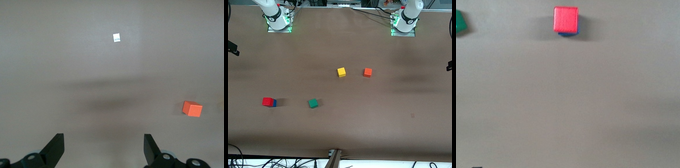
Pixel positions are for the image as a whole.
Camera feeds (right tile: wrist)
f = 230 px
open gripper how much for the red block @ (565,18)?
about 4.9 centimeters
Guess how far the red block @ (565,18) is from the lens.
about 45.7 centimeters
